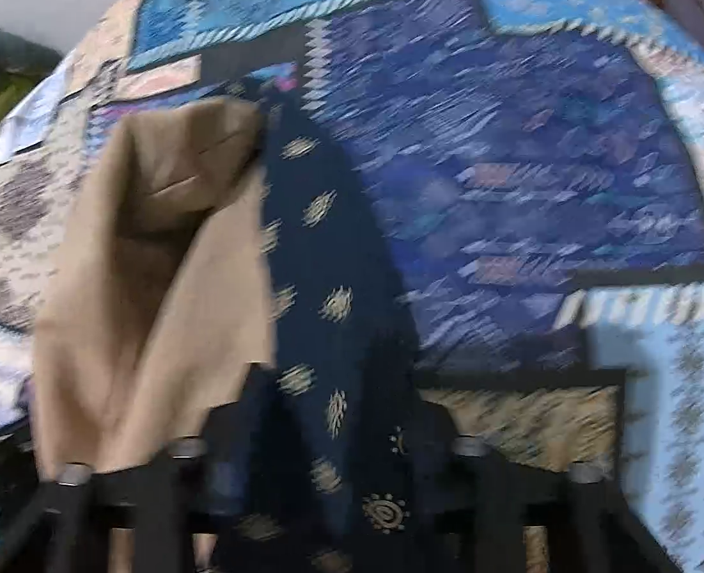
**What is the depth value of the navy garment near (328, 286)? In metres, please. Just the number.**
0.118

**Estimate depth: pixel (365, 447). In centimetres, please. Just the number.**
9.4

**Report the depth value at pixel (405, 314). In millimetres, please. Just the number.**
126

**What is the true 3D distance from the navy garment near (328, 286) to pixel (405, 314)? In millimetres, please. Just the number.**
27

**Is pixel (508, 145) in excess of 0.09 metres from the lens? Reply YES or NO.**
YES.

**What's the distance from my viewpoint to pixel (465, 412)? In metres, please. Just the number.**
0.113

